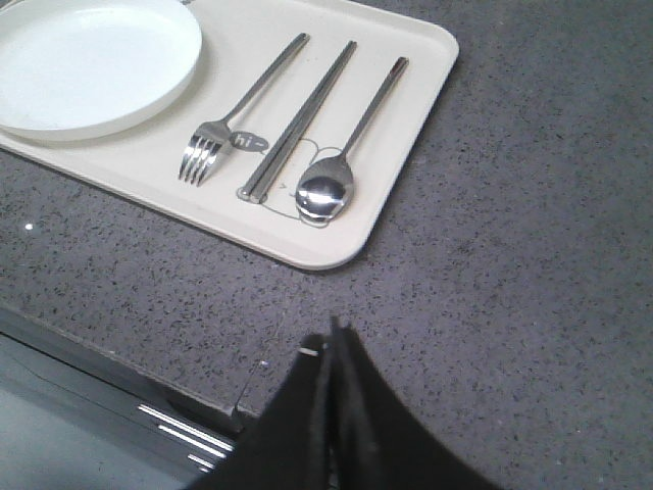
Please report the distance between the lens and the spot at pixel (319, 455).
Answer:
About 6.8 centimetres
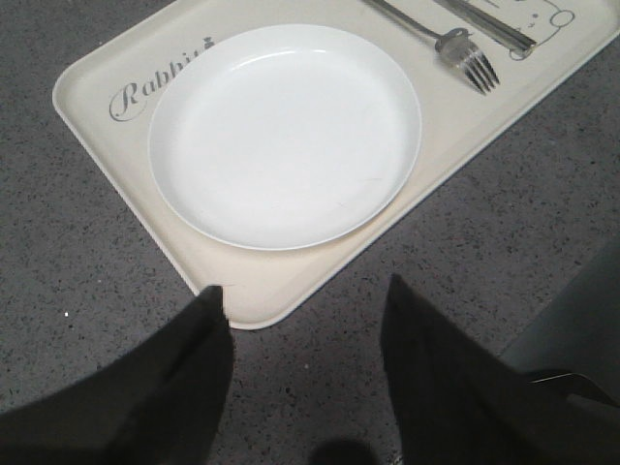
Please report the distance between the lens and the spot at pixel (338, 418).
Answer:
About 25.4 centimetres
